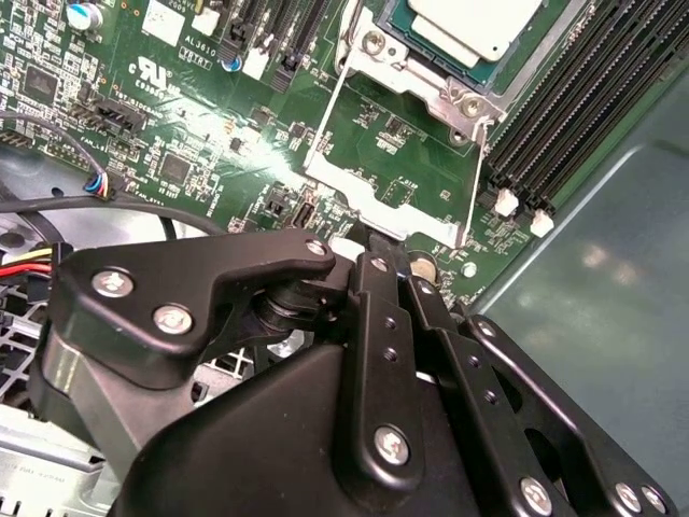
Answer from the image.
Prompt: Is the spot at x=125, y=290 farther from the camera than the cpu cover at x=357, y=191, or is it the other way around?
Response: Of the spot at x=125, y=290 and the cpu cover at x=357, y=191, the more remote from the camera is the cpu cover at x=357, y=191.

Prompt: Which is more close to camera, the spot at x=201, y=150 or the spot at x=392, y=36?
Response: Of the spot at x=201, y=150 and the spot at x=392, y=36, nearest the camera position is the spot at x=392, y=36.

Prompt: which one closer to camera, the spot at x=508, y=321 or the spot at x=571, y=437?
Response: Between the spot at x=571, y=437 and the spot at x=508, y=321, the nearer to the camera turns out to be the spot at x=571, y=437.

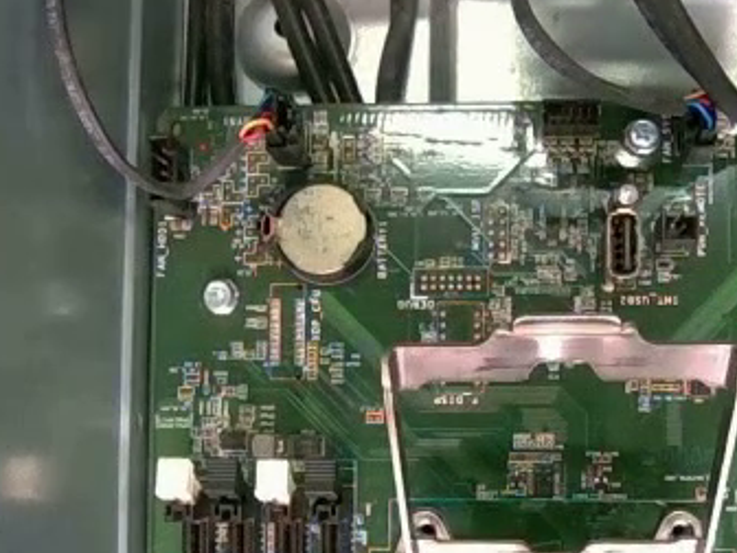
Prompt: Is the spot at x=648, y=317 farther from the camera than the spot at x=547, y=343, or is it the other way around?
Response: Of the spot at x=648, y=317 and the spot at x=547, y=343, the more remote from the camera is the spot at x=648, y=317.

